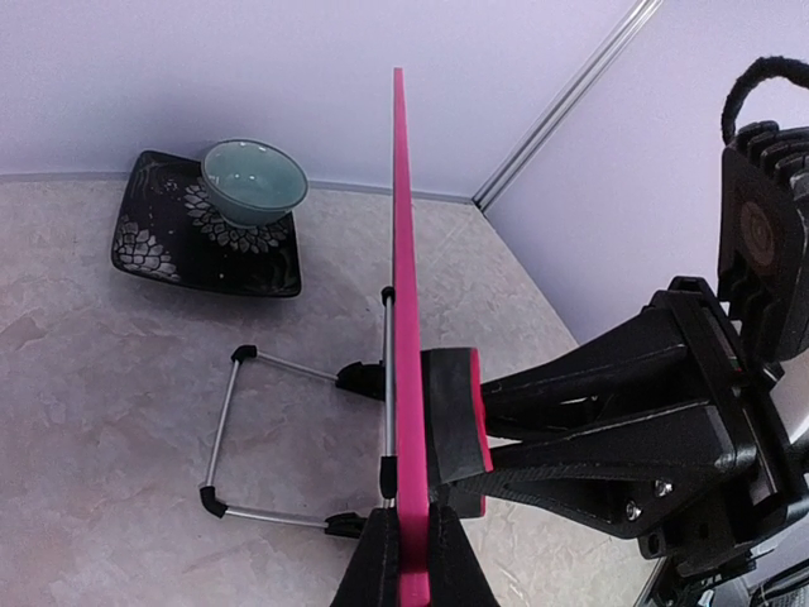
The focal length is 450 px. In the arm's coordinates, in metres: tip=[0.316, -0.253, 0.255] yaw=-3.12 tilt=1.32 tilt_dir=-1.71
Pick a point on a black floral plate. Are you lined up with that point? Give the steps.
Black floral plate: at (172, 239)
Where the gripper would land if it went straight down: (216, 606)
Gap right in the picture ~ -0.130 m
Gap up in the picture ~ 0.307 m
Picture right, in the arm's axes = (cos(yaw), sin(yaw)) = (cos(-3.12), sin(-3.12)) = (-1.000, -0.022)
Picture up, in the arm's axes = (-sin(yaw), cos(yaw)) = (0.022, -1.000)
Move = gap right * picture right + gap up * picture up = -0.130 * (-1.000, -0.022) + 0.307 * (0.022, -1.000) = (0.137, -0.304) m
New position = tip + move = (0.316, -0.253) + (0.137, -0.304) = (0.453, -0.557) m
Distance to move = sqrt(0.137**2 + (-0.304)**2) = 0.333 m
Lined up (within 0.02 m)? 0.333 >= 0.02, so no
